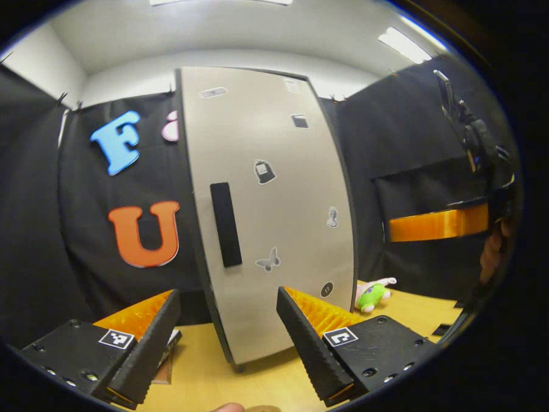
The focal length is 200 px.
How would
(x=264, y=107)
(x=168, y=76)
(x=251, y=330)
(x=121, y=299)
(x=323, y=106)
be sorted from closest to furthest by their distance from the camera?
(x=251, y=330), (x=264, y=107), (x=323, y=106), (x=121, y=299), (x=168, y=76)

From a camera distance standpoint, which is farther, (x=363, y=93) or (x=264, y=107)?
(x=363, y=93)

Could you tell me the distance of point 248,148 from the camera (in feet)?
1.157

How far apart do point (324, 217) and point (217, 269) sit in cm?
24.8

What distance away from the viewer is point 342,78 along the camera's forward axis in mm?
1057

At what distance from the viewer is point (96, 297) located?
1.542 feet

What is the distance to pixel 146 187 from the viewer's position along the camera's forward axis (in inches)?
26.12

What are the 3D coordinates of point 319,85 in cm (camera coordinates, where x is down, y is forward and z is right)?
(-95.1, 112.4, 38.0)

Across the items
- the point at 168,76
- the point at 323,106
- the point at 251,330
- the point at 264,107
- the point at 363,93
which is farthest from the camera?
the point at 363,93

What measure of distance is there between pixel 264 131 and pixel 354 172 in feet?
2.997

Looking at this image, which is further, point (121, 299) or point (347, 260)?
point (121, 299)

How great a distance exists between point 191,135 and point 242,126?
104 mm

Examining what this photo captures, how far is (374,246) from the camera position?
1.102 m

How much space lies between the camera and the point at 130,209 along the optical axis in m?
0.618

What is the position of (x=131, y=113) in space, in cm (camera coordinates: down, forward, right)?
(-53.6, 66.6, -66.9)

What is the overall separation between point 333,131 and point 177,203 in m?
0.631

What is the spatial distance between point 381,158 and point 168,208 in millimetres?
1199

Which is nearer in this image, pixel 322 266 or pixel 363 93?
pixel 322 266

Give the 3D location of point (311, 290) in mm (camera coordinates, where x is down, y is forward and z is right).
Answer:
(201, 381, 87)

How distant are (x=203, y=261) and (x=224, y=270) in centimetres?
3.9

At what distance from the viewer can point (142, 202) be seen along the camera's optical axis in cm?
64.6

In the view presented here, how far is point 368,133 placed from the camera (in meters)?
1.051

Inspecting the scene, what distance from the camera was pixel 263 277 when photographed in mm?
337
